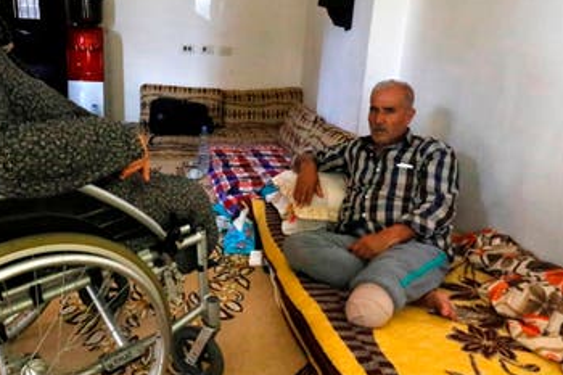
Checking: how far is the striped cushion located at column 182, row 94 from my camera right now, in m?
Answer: Close to 4.253 m.
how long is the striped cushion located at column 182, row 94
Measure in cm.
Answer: About 59.8 cm, I think.
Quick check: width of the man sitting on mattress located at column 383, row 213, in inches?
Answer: roughly 22.4 in
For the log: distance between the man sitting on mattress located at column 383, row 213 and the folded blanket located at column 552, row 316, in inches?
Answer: Just about 25.4 in.
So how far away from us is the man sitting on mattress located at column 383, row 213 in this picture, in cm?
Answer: I'd say 215.2 cm.
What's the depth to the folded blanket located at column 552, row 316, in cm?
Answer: Maybe 180.4 cm.
